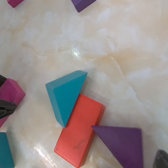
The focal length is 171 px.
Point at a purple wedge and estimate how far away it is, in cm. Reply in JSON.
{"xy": [124, 149], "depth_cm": 13.5}
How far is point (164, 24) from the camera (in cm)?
18.1
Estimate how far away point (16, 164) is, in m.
0.20
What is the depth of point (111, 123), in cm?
17.2
